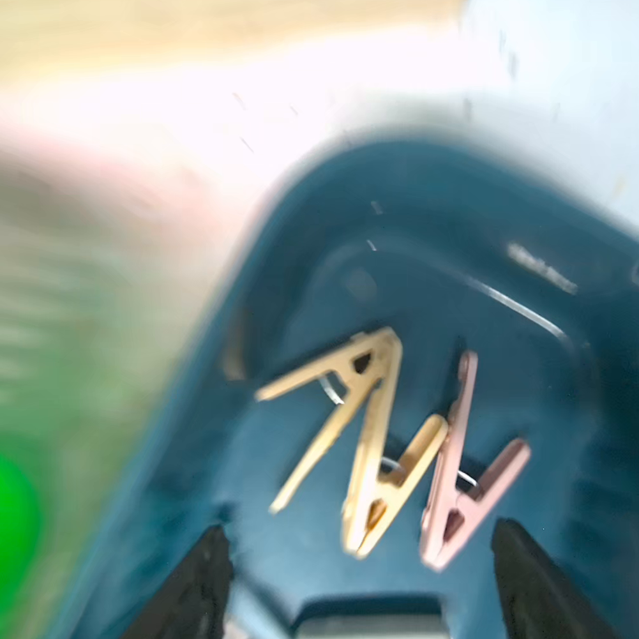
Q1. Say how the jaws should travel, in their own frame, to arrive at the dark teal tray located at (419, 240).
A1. Right: 2.8 cm, up: 2.4 cm and forward: 11.6 cm

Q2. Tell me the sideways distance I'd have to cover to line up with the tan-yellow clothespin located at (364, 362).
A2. Right: 0.4 cm

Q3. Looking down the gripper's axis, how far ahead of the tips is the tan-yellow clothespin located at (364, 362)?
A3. 8.9 cm

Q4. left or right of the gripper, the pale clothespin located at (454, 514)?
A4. Right

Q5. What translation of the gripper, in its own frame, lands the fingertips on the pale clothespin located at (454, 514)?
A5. Right: 4.1 cm, down: 6.6 cm and forward: 5.9 cm

